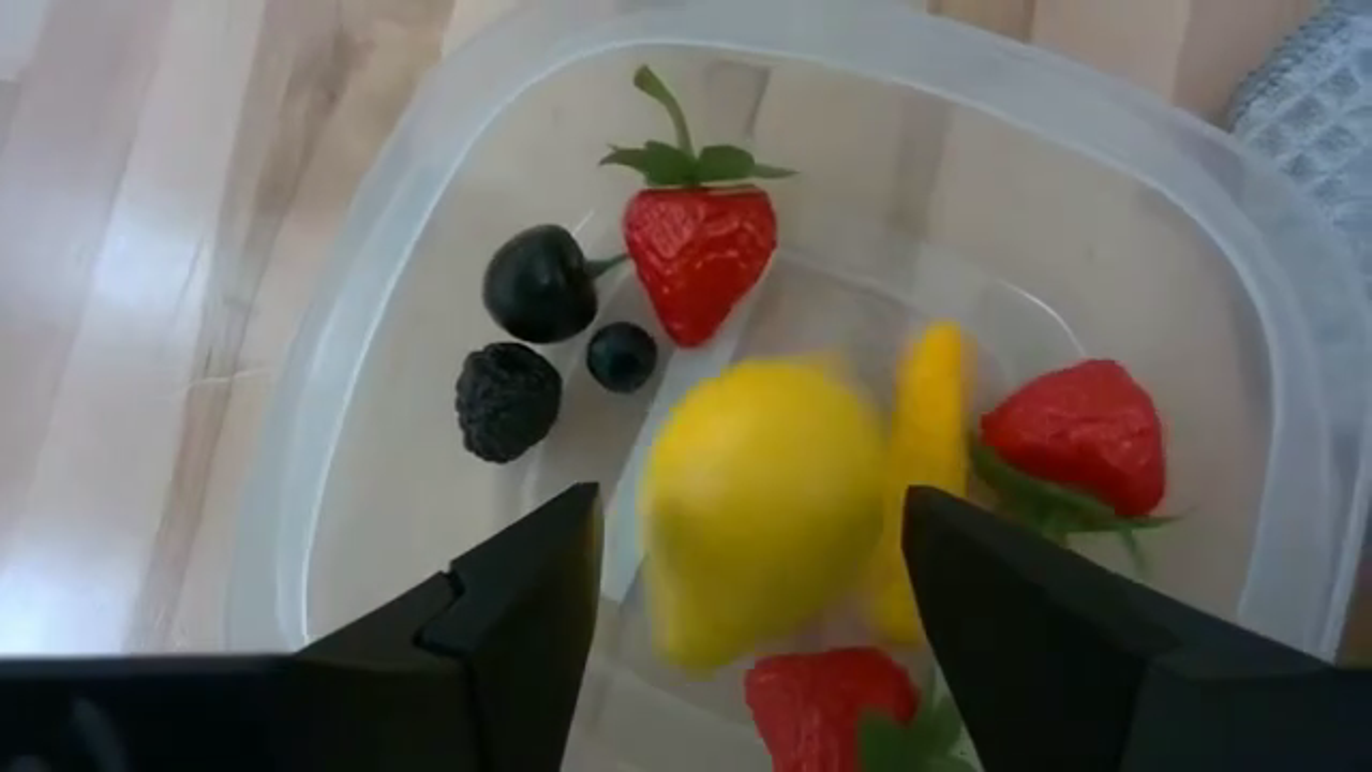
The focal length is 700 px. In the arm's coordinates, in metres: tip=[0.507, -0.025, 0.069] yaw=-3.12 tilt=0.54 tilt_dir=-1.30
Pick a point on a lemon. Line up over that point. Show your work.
Lemon: at (762, 515)
Going straight down, the gripper lands at: (759, 513)
Error right in the picture ≈ 0.001 m
Error up in the picture ≈ -0.001 m
Picture right, in the arm's axes = (cos(yaw), sin(yaw)) = (cos(-3.12), sin(-3.12)) = (-1.000, -0.022)
Picture up, in the arm's axes = (-sin(yaw), cos(yaw)) = (0.022, -1.000)
Move = error right × picture right + error up × picture up = 0.001 × (-1.000, -0.022) + (-0.001) × (0.022, -1.000) = (-0.001, 0.001) m
New position = tip + move = (0.507, -0.025) + (-0.001, 0.001) = (0.506, -0.024) m
Length of the move = √((-0.001)² + 0.001²) = 0.001 m
Lined up before the move (within 0.02 m)? 0.001 < 0.02, so yes
